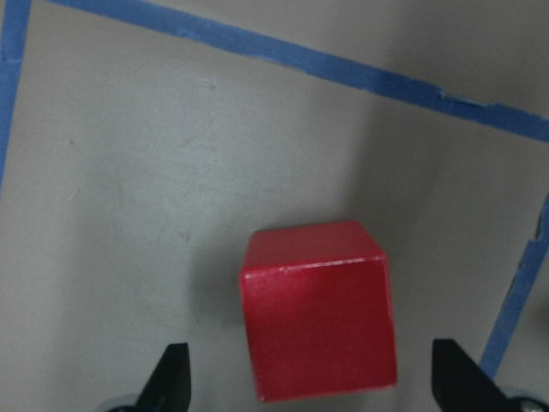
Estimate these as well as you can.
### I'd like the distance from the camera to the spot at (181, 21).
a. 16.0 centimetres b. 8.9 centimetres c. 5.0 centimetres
a. 16.0 centimetres

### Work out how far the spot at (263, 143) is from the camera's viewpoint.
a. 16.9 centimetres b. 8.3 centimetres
a. 16.9 centimetres

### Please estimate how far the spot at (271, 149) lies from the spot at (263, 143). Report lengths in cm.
0.4 centimetres.

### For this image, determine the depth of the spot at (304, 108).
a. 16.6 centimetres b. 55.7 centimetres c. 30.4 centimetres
a. 16.6 centimetres

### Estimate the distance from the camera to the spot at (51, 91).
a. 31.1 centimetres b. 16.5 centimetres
b. 16.5 centimetres

